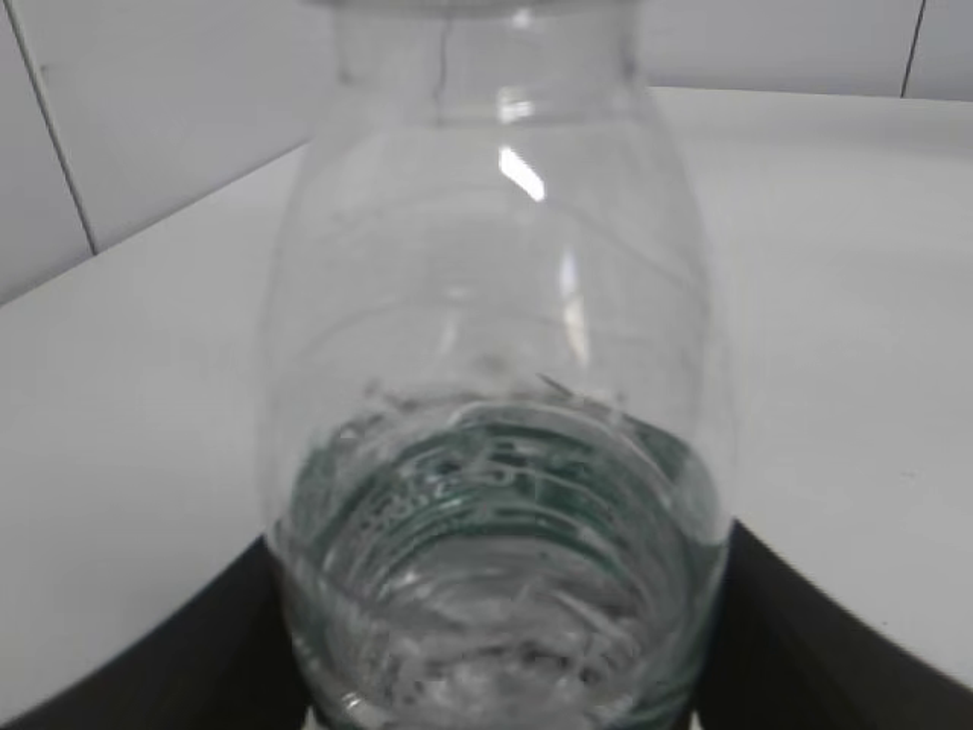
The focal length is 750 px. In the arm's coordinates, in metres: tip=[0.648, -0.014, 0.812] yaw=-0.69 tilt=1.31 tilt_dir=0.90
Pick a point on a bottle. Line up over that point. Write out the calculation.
Bottle: at (461, 285)
Spot straight below the gripper: below the picture
Gap right in the picture ≈ -0.022 m
Gap up in the picture ≈ 0.210 m
Picture right, in the arm's axes = (cos(yaw), sin(yaw)) = (cos(-0.69), sin(-0.69)) = (0.771, -0.637)
Picture up, in the arm's axes = (-sin(yaw), cos(yaw)) = (0.637, 0.771)
Move = gap right × picture right + gap up × picture up = -0.022 × (0.771, -0.637) + 0.210 × (0.637, 0.771) = (0.117, 0.176) m
Goal = tip + move = (0.648, -0.014) + (0.117, 0.176) = (0.765, 0.162) m
Distance to move = √(0.117² + 0.176²) = 0.211 m
Already lined up (within 0.02 m)? 0.211 ≥ 0.02, so no
